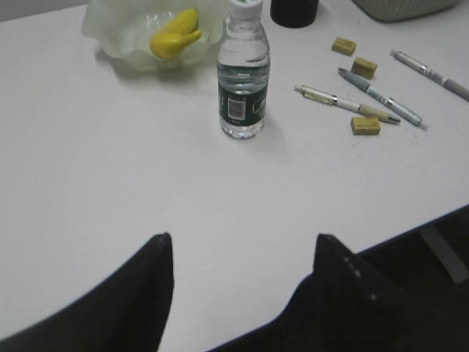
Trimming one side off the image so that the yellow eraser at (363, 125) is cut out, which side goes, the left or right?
right
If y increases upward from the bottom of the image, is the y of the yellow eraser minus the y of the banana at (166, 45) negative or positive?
negative
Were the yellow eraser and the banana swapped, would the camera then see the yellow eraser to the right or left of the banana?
left
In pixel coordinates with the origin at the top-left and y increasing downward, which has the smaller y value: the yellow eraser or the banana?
the banana
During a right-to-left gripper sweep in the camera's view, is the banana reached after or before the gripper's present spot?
after
